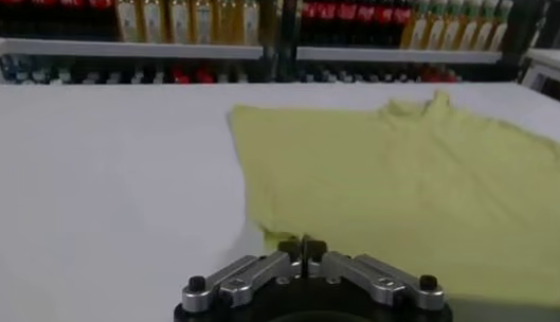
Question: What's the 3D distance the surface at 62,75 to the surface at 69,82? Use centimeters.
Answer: ~3.9 centimeters

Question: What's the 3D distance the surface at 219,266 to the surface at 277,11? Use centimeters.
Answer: ~87.2 centimeters

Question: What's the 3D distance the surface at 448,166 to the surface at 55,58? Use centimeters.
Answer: ~125.4 centimeters

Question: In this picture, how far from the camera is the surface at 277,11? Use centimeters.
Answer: ~100.3 centimeters

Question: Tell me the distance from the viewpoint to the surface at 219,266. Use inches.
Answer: ~12.1 inches

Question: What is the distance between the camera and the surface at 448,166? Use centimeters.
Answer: ~48.5 centimeters

